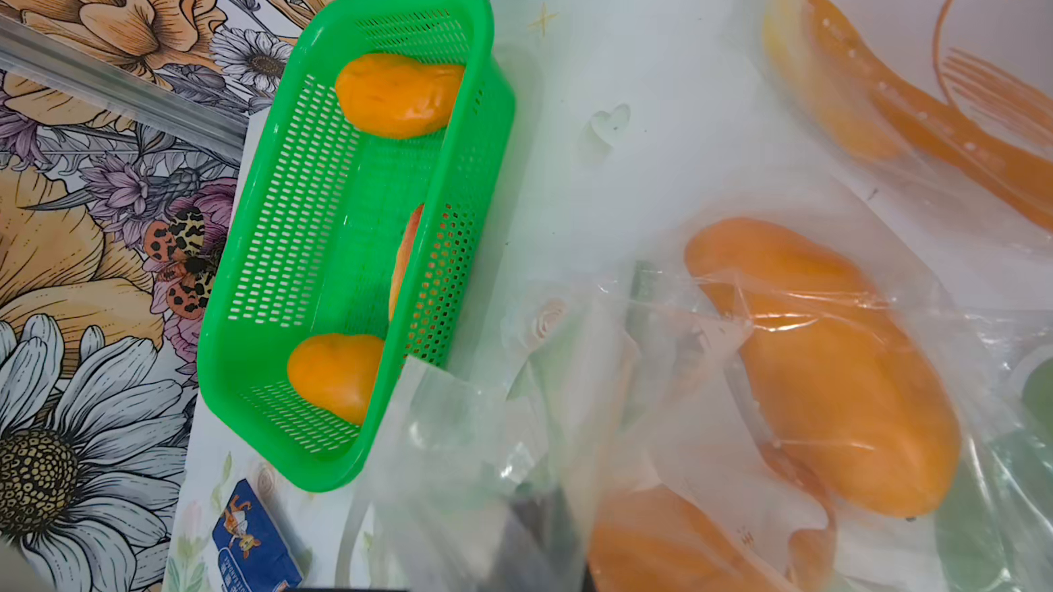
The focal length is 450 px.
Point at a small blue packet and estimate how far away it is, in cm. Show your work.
Position in the image: (254, 559)
Endpoints: (217, 562), (276, 528)
Size in the image = √((276 - 217)² + (562 - 528)²) = 68 px
Physical size ≈ 6.0 cm
Depth = focal length · physical size / size in the image = 450 · 6.0 / 68 = 39.7 cm
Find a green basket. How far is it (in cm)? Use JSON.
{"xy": [335, 191], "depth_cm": 49.5}
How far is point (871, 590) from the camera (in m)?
0.22
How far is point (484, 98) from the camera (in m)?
0.36
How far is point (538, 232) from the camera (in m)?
0.38
